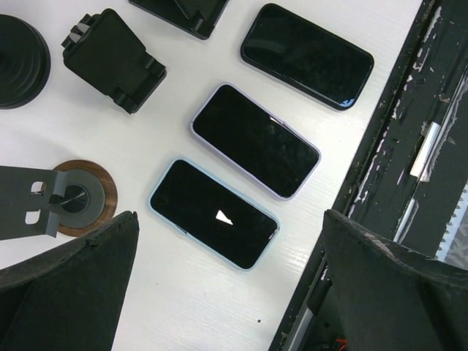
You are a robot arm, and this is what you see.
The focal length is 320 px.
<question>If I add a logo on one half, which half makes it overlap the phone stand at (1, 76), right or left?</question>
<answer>left</answer>
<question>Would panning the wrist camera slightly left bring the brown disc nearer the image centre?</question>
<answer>yes</answer>
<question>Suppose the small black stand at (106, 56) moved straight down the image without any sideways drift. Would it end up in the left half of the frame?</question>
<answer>yes</answer>
